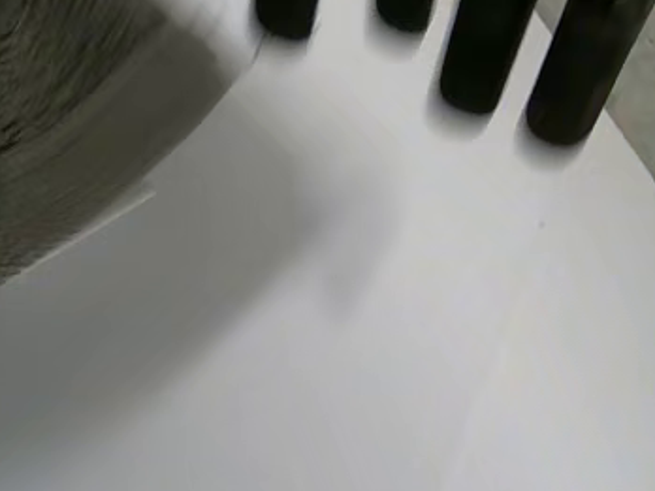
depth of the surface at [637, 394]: 0.381 m
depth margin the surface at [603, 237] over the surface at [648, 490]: 0.100 m
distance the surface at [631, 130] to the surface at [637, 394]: 0.240 m
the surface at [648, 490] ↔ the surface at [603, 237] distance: 0.153 m
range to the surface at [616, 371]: 0.374 m
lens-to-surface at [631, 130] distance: 0.549 m
